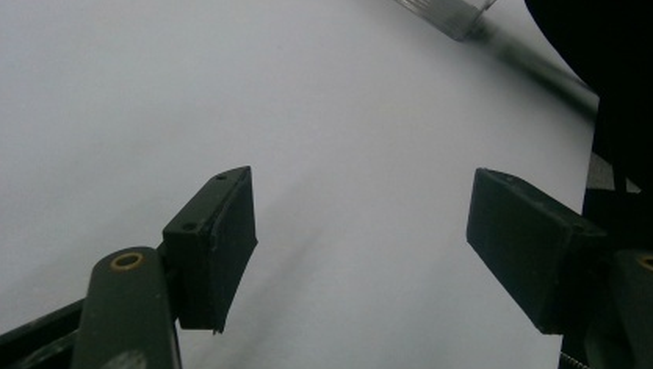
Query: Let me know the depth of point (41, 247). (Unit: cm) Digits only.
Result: 13.6
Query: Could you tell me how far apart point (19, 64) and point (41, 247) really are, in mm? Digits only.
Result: 108
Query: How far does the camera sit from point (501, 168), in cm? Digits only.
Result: 25.3
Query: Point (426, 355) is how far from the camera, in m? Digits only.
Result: 0.159
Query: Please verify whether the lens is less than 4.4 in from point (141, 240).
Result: no
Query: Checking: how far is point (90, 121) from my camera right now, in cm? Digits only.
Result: 17.2
